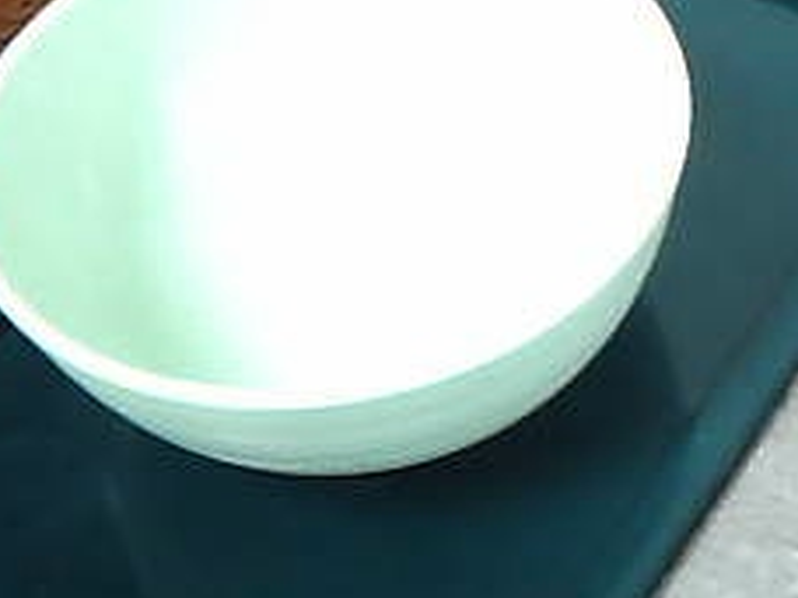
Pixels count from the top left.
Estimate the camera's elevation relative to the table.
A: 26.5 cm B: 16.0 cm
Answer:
A: 26.5 cm
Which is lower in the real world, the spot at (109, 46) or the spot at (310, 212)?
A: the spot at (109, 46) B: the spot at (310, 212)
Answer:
B: the spot at (310, 212)
